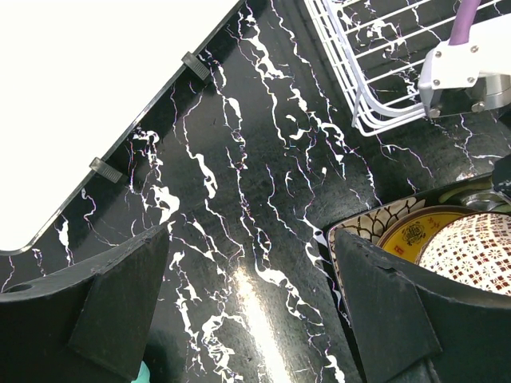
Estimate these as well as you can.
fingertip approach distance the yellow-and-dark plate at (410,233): 3.2 in
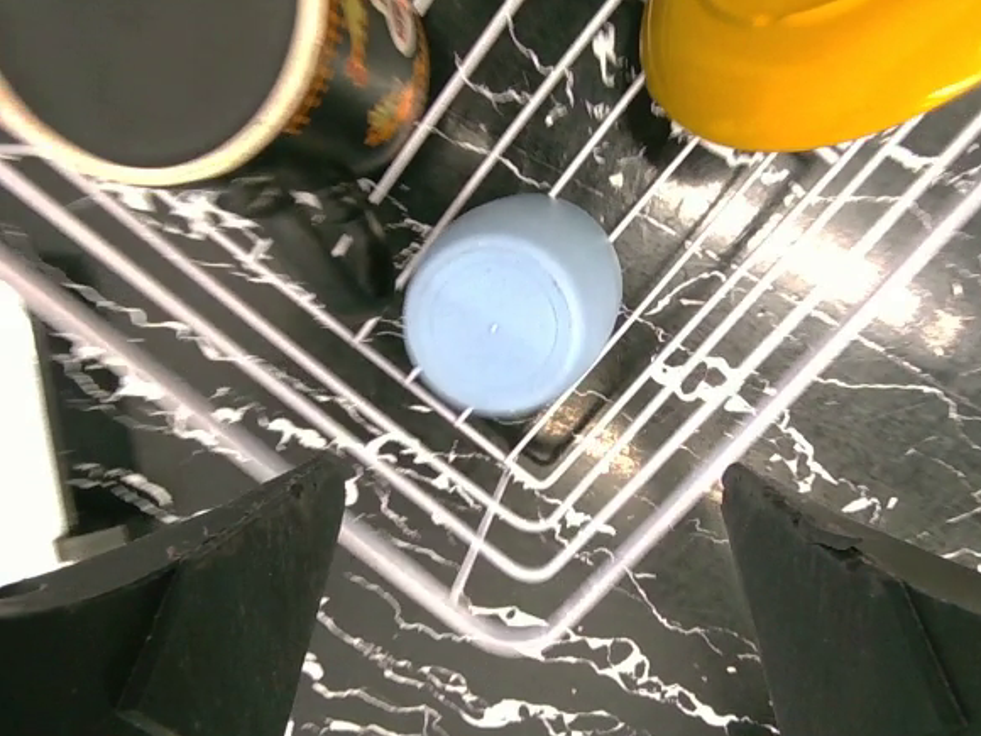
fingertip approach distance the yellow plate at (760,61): 4.7 in
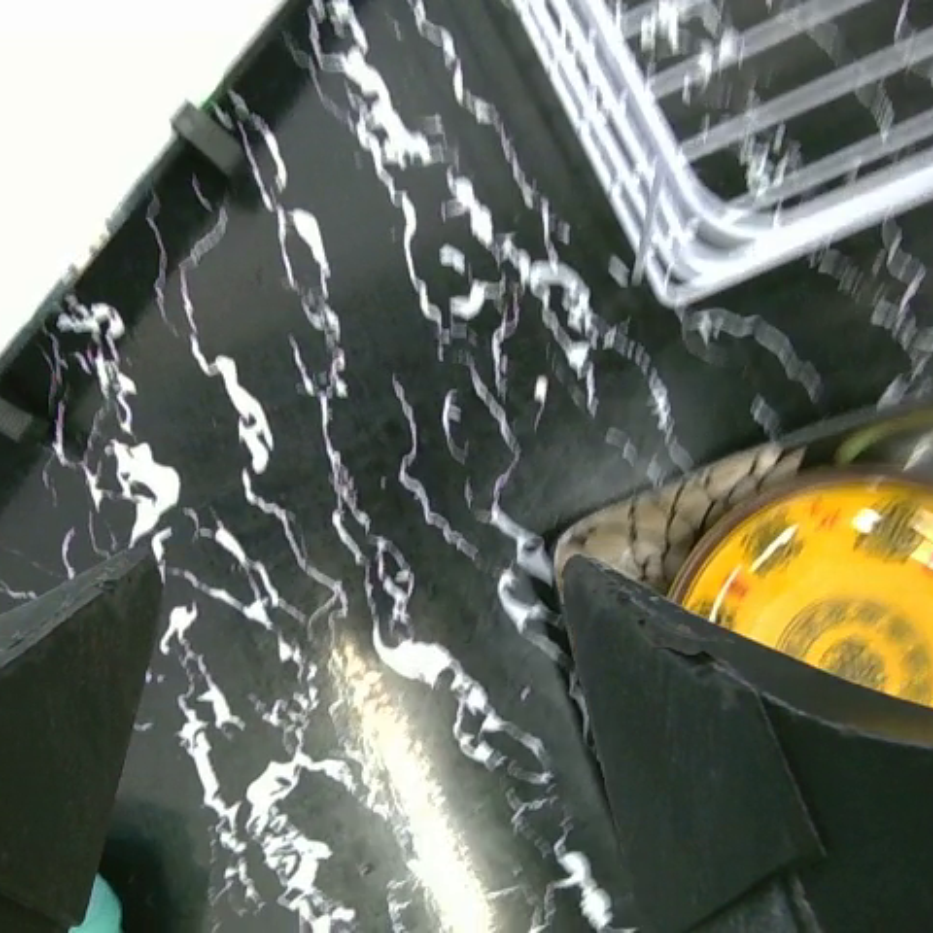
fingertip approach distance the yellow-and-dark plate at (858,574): 2.8 in
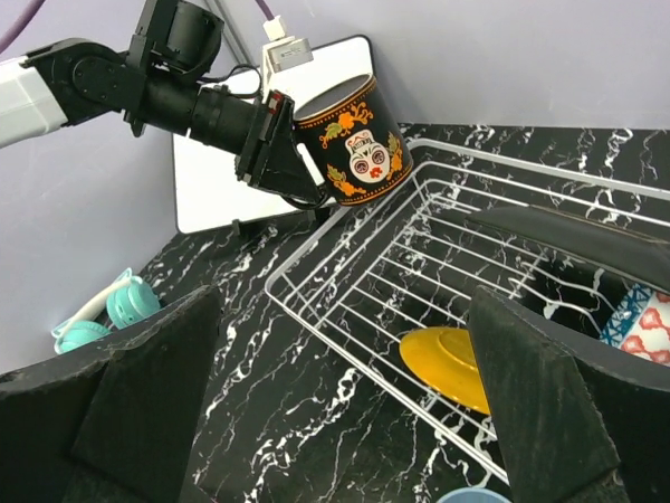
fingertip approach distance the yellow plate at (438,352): 3.5 in
